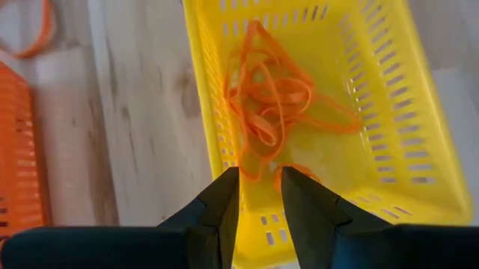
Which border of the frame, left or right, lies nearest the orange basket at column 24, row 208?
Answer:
left
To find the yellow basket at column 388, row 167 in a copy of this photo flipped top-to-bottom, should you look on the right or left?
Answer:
right
